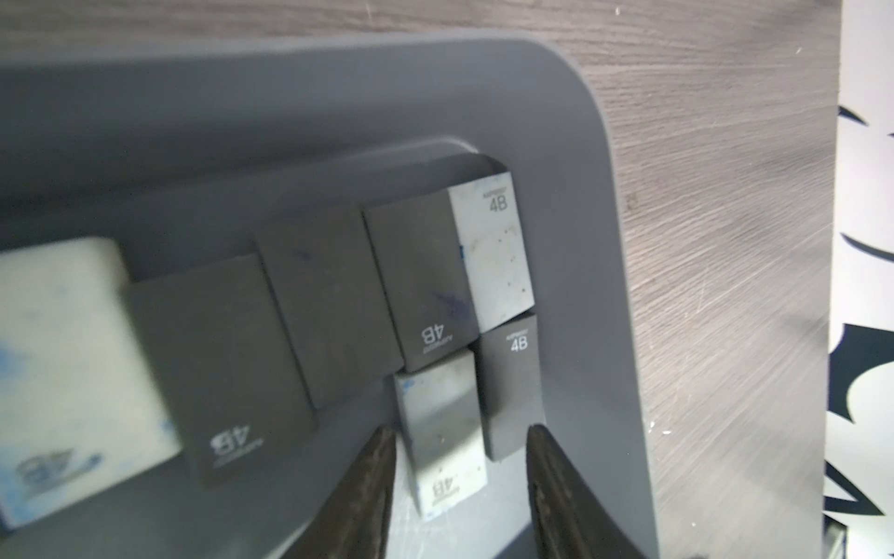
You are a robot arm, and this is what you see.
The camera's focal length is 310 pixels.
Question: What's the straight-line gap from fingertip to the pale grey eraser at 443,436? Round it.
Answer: approx 1 centimeter

